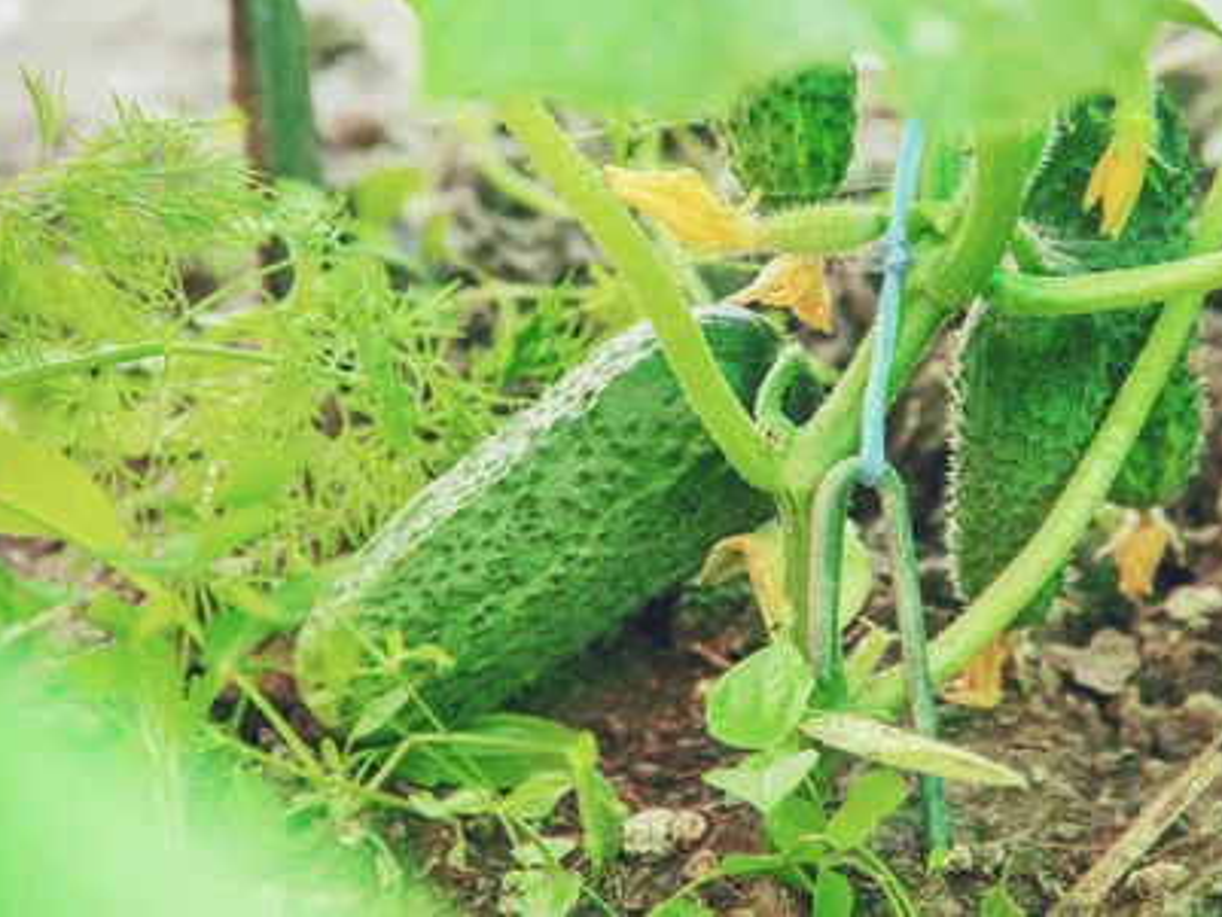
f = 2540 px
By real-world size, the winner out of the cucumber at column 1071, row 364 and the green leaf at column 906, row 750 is the cucumber.
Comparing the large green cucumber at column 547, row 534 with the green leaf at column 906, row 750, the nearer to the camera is the green leaf.
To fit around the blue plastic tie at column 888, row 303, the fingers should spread 3 millimeters.
